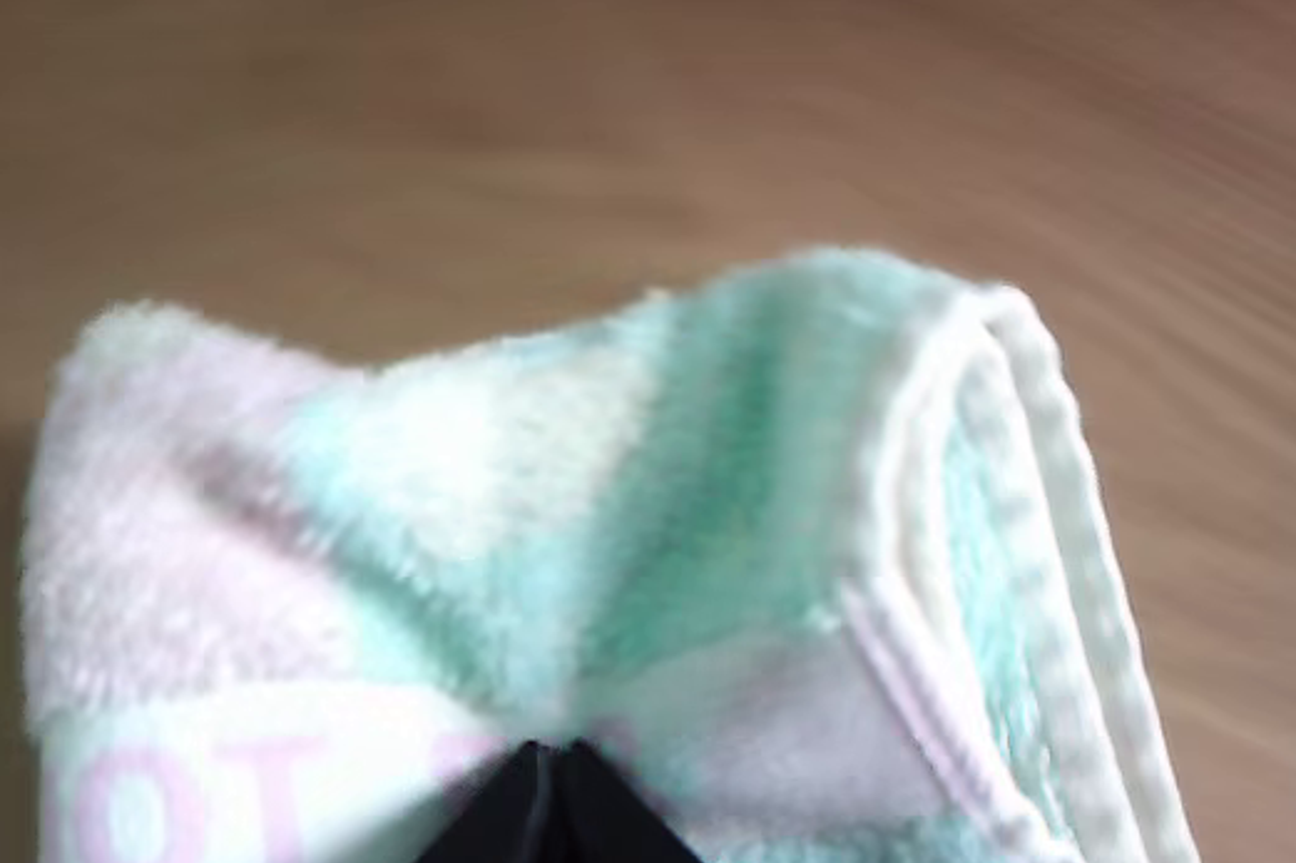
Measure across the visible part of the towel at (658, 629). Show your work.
Physical size: about 12.4 cm
Opposite edges: (25, 618), (1134, 639)
Size in pixels = sqrt((1134 - 25)^2 + (639 - 618)^2) = 1109 px
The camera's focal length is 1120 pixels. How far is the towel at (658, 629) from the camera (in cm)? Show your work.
Depth = focal length * physical size / size in pixels = 1120 * 12.4 / 1109 = 12.5 cm
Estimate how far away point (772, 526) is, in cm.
11.6
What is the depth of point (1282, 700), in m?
0.129
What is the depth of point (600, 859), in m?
0.100
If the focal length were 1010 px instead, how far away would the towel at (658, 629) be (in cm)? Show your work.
Depth = focal length * physical size / size in pixels = 1010 * 12.4 / 1109 = 11.3 cm
